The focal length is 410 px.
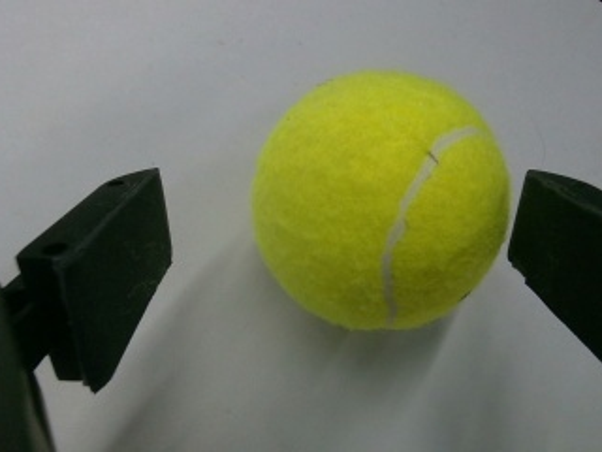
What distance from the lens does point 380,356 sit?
0.407ft

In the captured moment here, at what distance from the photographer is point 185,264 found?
0.429 feet

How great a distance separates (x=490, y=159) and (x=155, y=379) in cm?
10.3

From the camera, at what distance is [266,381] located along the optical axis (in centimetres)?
11.7

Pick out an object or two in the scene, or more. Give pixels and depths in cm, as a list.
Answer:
- ball (380, 200): 8.1 cm

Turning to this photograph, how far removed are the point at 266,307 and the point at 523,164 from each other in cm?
12.6

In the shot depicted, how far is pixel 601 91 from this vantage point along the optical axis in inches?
7.94

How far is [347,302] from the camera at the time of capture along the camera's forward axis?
91 millimetres

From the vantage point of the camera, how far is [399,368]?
0.12m

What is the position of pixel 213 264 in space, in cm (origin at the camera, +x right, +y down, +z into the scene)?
(-2.8, 1.2, 13.2)

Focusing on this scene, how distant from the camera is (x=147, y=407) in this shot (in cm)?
11.0

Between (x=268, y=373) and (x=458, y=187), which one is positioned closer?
(x=458, y=187)

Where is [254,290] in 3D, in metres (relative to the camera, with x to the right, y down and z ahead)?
(-0.014, 0.020, 0.129)

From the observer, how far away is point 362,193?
0.08 metres

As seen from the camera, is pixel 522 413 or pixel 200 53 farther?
pixel 200 53

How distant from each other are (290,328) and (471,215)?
65 mm

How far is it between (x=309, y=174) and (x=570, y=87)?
0.610 feet

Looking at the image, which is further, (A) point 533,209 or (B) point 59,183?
(B) point 59,183
